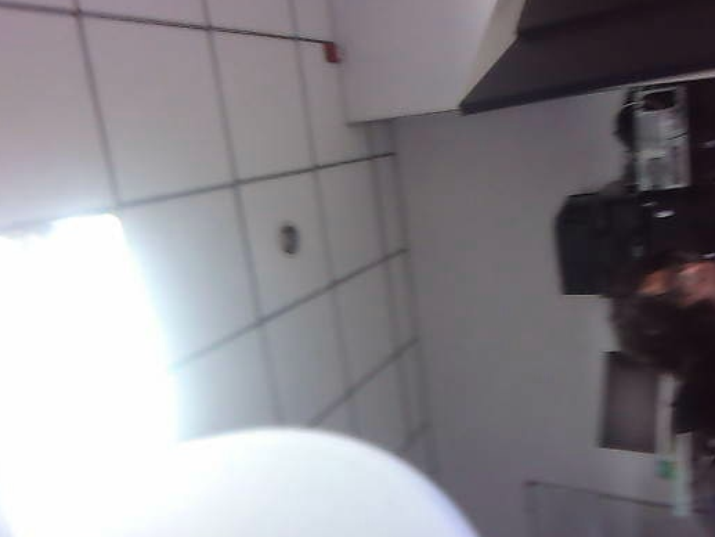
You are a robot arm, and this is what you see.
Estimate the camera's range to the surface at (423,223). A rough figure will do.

About 401 centimeters from the camera.

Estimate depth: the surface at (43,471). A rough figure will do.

The camera is 203 centimeters from the surface at (43,471).

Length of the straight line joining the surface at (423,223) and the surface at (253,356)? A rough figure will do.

Around 160 centimeters.

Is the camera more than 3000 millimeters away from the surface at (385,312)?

Yes

